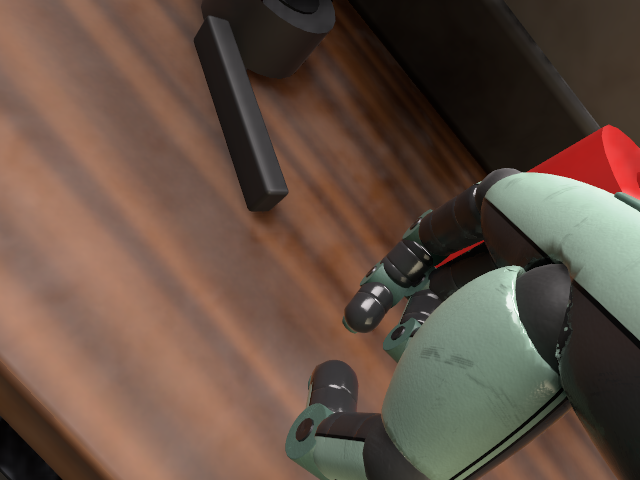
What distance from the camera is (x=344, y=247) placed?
1.136 ft

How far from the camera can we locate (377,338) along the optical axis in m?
0.326

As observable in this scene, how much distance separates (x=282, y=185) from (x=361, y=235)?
3.60 inches

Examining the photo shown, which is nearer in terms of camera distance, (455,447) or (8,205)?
(455,447)

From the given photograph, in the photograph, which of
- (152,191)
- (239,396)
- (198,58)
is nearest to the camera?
(239,396)

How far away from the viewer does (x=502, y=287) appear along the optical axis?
0.076 m

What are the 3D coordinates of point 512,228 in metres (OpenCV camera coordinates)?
(0.036, -0.002, 0.091)

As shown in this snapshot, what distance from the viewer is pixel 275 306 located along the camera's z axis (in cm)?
28.6

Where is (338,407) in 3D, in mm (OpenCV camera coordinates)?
(5, 41, 117)

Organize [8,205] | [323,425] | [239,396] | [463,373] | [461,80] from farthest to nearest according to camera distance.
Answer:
1. [461,80]
2. [239,396]
3. [8,205]
4. [323,425]
5. [463,373]

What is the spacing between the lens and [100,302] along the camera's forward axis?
22.6 cm

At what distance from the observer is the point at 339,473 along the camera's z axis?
100 mm

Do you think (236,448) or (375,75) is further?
(375,75)

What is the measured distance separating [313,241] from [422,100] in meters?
0.278

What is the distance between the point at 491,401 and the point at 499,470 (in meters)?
0.321

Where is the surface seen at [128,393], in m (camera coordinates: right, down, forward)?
(-0.086, 0.069, 0.216)

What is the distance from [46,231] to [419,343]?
0.669 feet

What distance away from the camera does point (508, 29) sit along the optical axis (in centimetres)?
45.4

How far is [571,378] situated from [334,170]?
324mm

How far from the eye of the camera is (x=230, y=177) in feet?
1.014

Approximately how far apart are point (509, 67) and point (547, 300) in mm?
461

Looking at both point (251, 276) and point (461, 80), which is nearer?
point (251, 276)

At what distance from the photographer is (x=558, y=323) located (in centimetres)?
7.0
